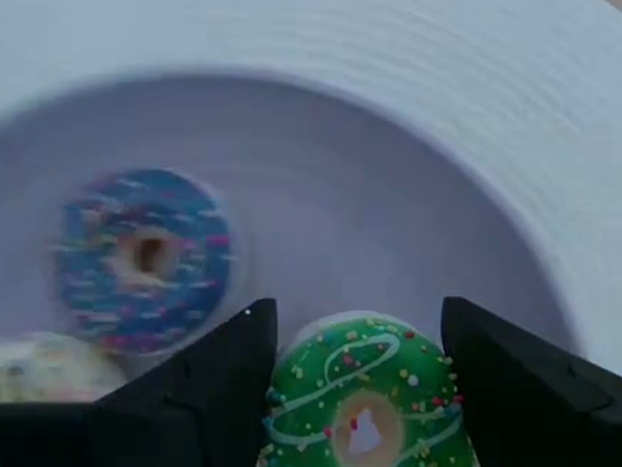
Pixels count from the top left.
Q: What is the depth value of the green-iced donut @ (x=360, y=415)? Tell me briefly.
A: That's 9.0 cm.
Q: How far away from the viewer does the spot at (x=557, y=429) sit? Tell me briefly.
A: The spot at (x=557, y=429) sits about 6.1 cm away.
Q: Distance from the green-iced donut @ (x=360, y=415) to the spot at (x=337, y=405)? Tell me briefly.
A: 0.5 cm
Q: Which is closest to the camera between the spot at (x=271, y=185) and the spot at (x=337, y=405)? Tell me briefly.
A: Closer: the spot at (x=337, y=405)
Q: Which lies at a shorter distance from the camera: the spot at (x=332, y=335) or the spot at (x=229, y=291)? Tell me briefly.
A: That would be the spot at (x=332, y=335).
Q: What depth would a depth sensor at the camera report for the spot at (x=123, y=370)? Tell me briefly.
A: Looks like 12.1 cm.
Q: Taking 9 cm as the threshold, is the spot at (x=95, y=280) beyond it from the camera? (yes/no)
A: Yes.
